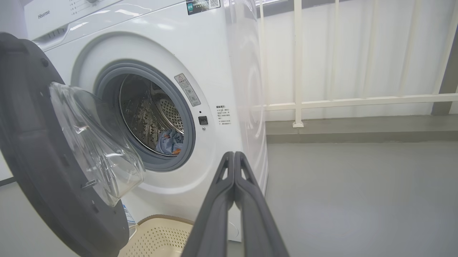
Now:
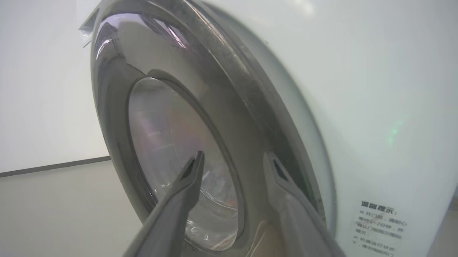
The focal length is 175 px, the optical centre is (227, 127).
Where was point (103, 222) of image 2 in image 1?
hidden
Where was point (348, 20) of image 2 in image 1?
[197, 48]
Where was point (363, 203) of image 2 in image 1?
[216, 107]
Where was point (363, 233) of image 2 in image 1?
[220, 118]
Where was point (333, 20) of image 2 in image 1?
[193, 48]
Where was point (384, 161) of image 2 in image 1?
[217, 90]
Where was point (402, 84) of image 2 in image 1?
[214, 66]
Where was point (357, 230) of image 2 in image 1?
[218, 118]
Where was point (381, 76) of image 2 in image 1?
[209, 64]
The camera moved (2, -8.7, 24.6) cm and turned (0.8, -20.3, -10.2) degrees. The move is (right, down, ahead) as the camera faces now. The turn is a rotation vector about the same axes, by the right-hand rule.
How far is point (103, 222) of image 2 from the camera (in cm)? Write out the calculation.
Match in image 1: hidden, so can't triangulate
Depth by eye ≈ 76.4 cm
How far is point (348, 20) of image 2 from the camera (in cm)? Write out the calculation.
Match in image 1: (197, 48)
Lens distortion: small
With the camera's turn undone = (197, 48) rotated by (-0.8, 20.3, 10.2) degrees = (274, 51)
Parallax in x = 274 - 348 = -74 px
Pixels from centre = 274 - 227 = 47 px
Depth = (focal length · move right - pixels from centre · move ahead) / parallax = (175 · 2 - 47 · 24.6) / (-74) = (350 - 1156.2) / (-74) = -806.2 / (-74) = 10.9 cm
